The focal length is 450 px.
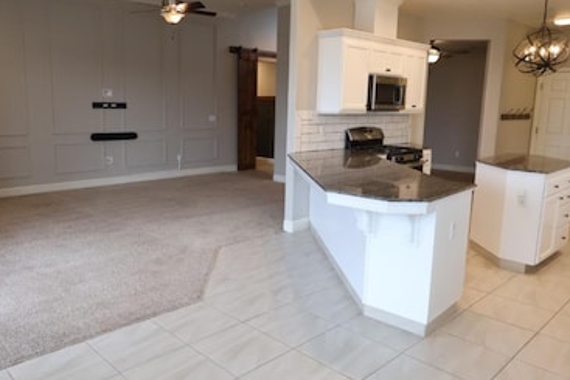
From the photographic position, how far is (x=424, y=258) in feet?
9.19

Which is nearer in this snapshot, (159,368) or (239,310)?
(159,368)

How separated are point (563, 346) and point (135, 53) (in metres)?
6.78

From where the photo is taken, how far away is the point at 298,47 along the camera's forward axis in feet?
14.9

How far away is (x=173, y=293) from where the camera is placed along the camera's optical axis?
3.27m

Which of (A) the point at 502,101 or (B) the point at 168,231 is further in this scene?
(A) the point at 502,101

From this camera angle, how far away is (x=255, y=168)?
31.1 ft

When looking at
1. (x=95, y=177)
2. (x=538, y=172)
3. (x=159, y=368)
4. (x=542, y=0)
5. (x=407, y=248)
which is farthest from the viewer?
(x=95, y=177)

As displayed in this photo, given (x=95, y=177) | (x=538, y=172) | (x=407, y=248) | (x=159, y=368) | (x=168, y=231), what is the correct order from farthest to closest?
(x=95, y=177)
(x=168, y=231)
(x=538, y=172)
(x=407, y=248)
(x=159, y=368)

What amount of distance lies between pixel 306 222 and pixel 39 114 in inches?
169

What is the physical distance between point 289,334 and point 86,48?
5787 millimetres

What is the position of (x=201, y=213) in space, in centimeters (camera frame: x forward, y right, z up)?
(563, -108, -29)

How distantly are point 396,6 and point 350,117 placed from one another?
1.39m

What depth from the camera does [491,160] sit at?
14.6 feet

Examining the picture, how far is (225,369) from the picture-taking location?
93.8 inches

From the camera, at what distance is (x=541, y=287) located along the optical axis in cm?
379

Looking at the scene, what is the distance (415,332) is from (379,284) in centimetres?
35

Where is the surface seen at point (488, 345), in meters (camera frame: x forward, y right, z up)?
(2.83, 1.18, -0.91)

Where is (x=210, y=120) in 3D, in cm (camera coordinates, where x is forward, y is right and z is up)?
(849, -146, 134)

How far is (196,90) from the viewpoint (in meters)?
8.17

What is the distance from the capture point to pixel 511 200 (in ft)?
13.4

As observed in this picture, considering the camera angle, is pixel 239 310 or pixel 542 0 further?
pixel 542 0

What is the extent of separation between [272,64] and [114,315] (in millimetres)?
9284
